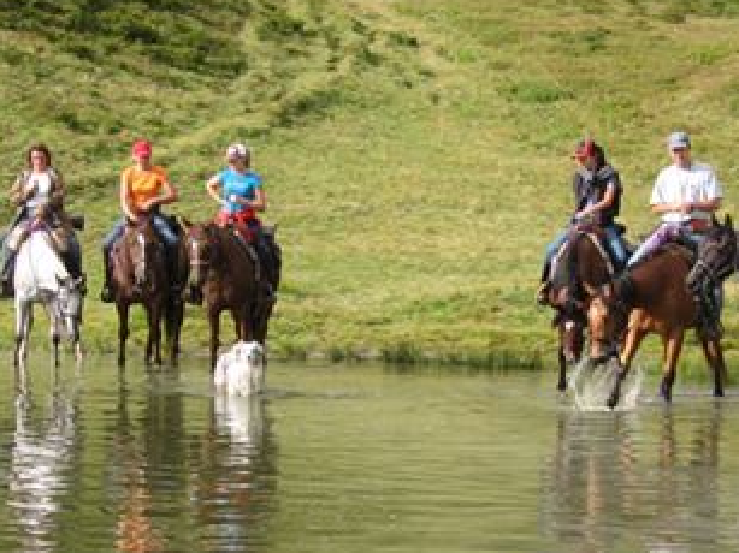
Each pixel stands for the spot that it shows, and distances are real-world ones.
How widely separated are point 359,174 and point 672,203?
38.3m

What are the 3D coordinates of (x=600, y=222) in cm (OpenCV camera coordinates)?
(245, -57, 2733)

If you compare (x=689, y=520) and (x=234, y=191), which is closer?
(x=689, y=520)

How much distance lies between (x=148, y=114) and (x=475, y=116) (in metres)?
9.82

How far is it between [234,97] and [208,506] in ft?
192

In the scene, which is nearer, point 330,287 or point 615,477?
point 615,477

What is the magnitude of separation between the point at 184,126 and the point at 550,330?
3177 cm

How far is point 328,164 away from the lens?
217 feet

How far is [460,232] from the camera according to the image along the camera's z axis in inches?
2226

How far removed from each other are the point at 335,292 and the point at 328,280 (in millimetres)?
1754

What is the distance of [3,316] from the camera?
4300 cm

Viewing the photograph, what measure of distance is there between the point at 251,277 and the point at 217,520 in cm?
1374

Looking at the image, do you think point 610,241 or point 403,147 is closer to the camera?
point 610,241

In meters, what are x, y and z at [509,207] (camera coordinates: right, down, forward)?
(3.28, -1.61, 60.71)

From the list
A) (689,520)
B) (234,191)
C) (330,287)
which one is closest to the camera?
(689,520)

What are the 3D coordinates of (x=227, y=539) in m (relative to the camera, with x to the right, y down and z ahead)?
(-0.75, 1.39, 13.55)

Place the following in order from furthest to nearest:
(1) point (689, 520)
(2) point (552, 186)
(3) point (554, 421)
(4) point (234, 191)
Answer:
1. (2) point (552, 186)
2. (4) point (234, 191)
3. (3) point (554, 421)
4. (1) point (689, 520)

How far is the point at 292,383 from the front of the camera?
97.1ft

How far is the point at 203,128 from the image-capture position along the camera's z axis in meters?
69.0

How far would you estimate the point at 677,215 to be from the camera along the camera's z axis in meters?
27.1

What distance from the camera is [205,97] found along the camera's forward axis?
73.3m

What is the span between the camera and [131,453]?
19089 millimetres

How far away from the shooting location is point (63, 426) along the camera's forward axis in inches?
859
